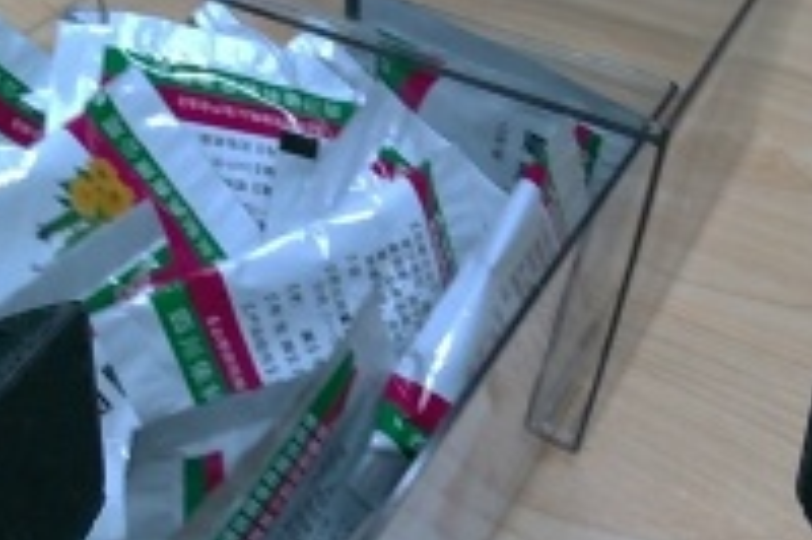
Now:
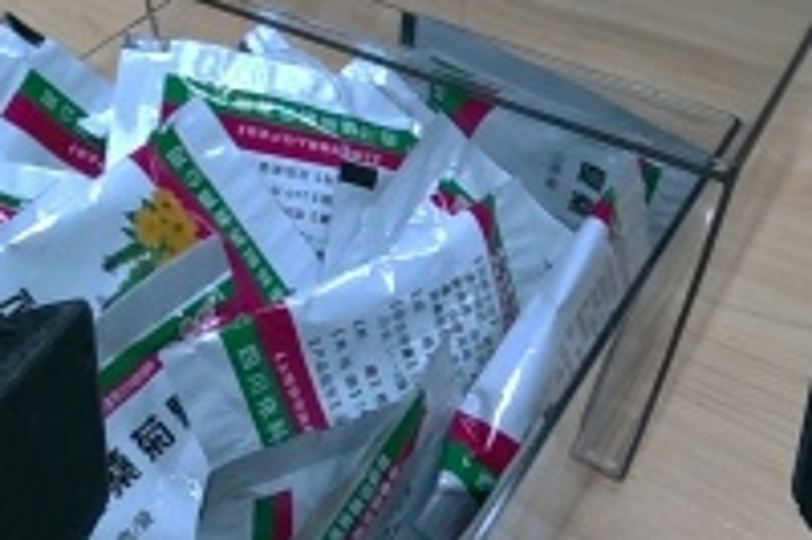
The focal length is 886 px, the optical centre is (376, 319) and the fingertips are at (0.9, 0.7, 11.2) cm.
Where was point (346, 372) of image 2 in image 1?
[281, 337]
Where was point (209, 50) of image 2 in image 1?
[148, 22]
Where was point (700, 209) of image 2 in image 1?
[635, 172]
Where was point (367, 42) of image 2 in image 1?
[312, 15]
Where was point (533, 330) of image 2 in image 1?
[467, 293]
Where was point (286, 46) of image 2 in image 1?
[235, 22]
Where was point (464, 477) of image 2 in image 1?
[396, 437]
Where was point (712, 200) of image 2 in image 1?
[647, 164]
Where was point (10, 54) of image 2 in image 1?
out of view
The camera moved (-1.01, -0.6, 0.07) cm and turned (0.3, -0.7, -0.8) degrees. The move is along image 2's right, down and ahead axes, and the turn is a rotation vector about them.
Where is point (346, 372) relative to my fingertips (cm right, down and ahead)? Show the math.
Match in image 1: (281, 337)
Lens distortion: small
With the camera's turn undone = (281, 337) rotated by (-0.3, 0.7, 0.8) degrees = (292, 340)
Disparity in x = 292 − 346 = -54 px
Pixels from centre = 292 − 376 = -84 px
Depth = (focal length × move right − pixels from centre × move ahead) / disparity = (886 × (-1.01) − (-84) × 0.07) / (-54) = (-894.86 − (-5.88)) / (-54) = -888.98 / (-54) = 16.5 cm
Right of the camera = (x − centre x) × depth / focal length = (346 − 376) × 16.5 / 886 = -0.6 cm
Down from the camera = (y − centre y) × depth / focal length = (372 − 319) × 16.5 / 886 = 1.0 cm
Offset = (right, down, depth) − fingertips = (-0.6, 1.0, 16.5) − (0.9, 0.7, 11.2) = (-1.5, 0.3, 5.3) cm
If I closed now, would that point be between the fingertips? no
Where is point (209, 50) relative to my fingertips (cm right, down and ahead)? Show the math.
Match in image 1: (148, 22)
Lens distortion: small
With the camera's turn undone = (148, 22) rotated by (-0.3, 0.7, 0.8) degrees = (164, 25)
Disparity in x = 164 − 209 = -45 px
Pixels from centre = 164 − 376 = -212 px
Depth = (focal length × move right − pixels from centre × move ahead) / disparity = (886 × (-1.01) − (-212) × 0.07) / (-45) = (-894.86 − (-14.84)) / (-45) = -880.02 / (-45) = 19.6 cm
Right of the camera = (x − centre x) × depth / focal length = (209 − 376) × 19.6 / 886 = -3.7 cm
Down from the camera = (y − centre y) × depth / focal length = (50 − 319) × 19.6 / 886 = -6.0 cm
Offset = (right, down, depth) − fingertips = (-3.7, -6.0, 19.6) − (0.9, 0.7, 11.2) = (-4.6, -6.7, 8.4) cm
If I closed now, would that point be between the fingertips? no
